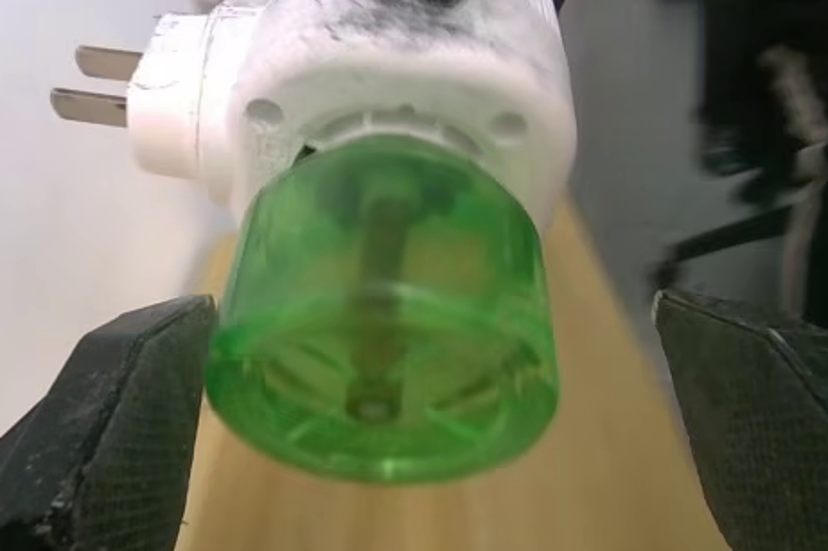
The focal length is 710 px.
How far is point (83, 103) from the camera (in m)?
0.133
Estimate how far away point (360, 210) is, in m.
0.091
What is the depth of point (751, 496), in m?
0.078
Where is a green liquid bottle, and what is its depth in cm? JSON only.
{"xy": [383, 352], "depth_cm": 8.9}
